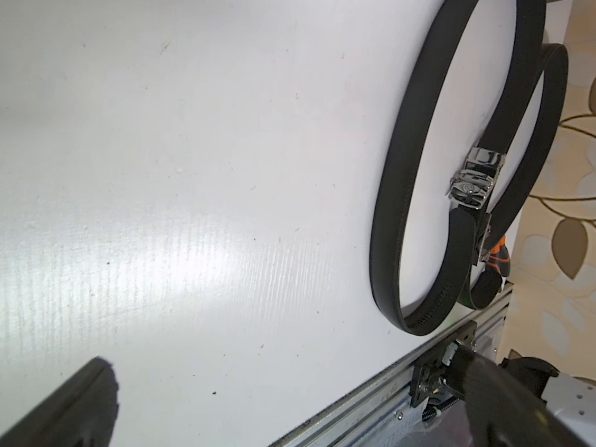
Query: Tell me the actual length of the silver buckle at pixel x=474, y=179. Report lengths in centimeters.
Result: Looks like 8 cm.
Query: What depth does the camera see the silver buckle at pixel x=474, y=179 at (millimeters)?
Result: 437 mm, roughly.
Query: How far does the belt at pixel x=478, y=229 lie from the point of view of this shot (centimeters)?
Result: Its depth is about 45 cm.
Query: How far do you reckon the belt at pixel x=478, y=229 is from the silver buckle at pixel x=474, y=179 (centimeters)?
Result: About 6 cm, straight-line.
